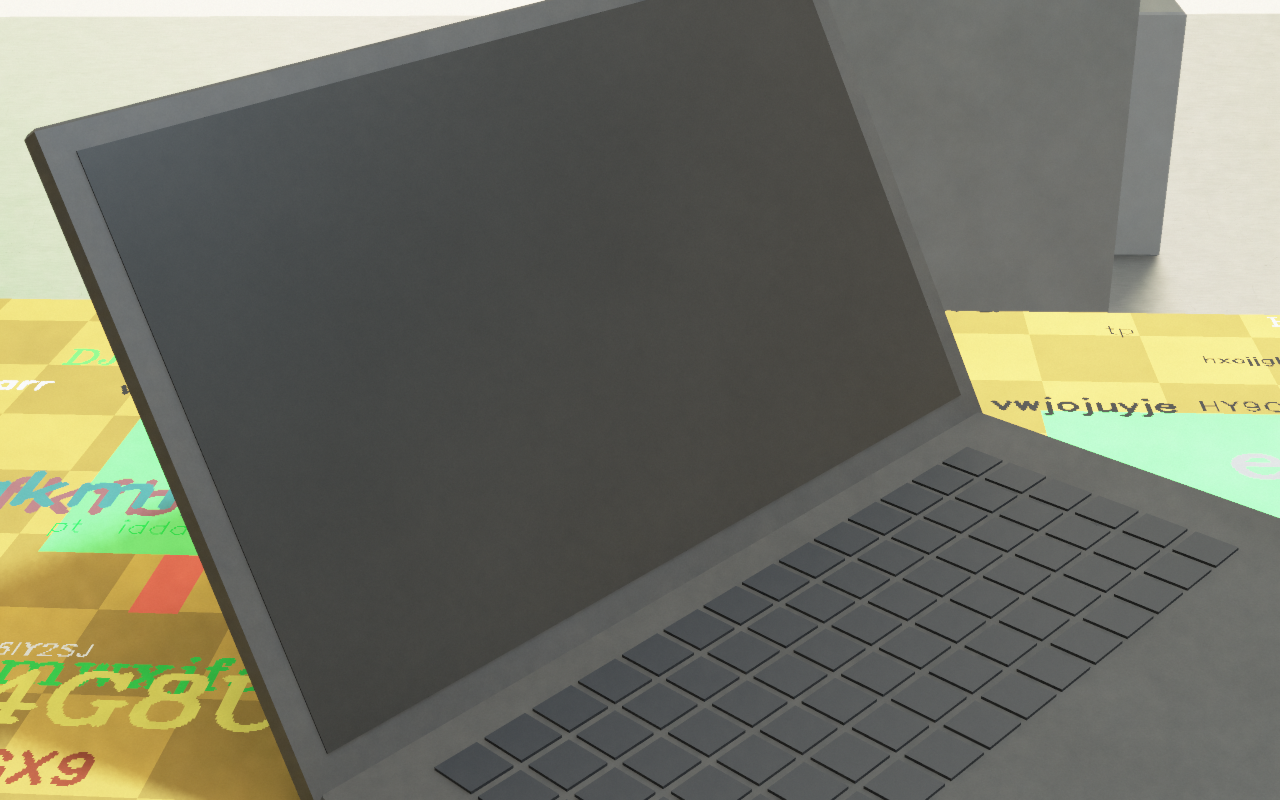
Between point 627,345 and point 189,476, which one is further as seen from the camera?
point 627,345

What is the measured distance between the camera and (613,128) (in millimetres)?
597

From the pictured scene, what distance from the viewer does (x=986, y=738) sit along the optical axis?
0.501m

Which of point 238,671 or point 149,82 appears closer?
point 238,671

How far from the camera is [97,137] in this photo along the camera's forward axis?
0.479 metres

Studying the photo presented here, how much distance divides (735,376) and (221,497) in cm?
20.1

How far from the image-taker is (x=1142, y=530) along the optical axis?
0.603m

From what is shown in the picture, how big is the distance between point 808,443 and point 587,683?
14.4 cm

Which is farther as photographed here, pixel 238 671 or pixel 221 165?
pixel 238 671

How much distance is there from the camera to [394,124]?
0.541 metres

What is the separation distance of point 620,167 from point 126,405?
271mm

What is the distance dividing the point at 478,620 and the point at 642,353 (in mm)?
113

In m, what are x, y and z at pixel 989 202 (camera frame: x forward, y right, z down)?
(1.966, 0.396, -0.224)

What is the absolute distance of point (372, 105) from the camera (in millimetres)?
537

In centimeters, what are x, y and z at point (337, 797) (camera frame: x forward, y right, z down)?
(48.6, -8.5, 11.1)

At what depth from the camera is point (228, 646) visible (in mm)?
576

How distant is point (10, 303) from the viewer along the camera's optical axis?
84.8cm
